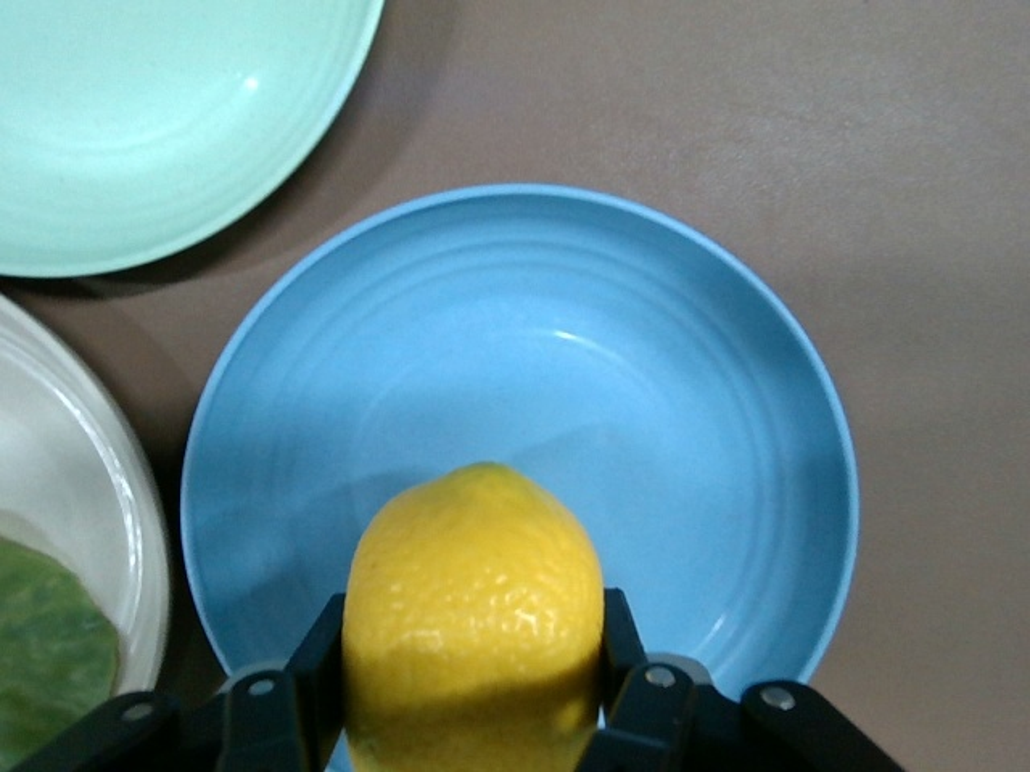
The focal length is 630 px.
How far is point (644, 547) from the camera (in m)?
0.206
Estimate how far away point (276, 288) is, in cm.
17.3
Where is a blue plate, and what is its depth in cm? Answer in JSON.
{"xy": [559, 333], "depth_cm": 19.7}
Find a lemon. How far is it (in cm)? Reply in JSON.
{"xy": [473, 611], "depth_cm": 12.3}
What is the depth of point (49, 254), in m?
0.178
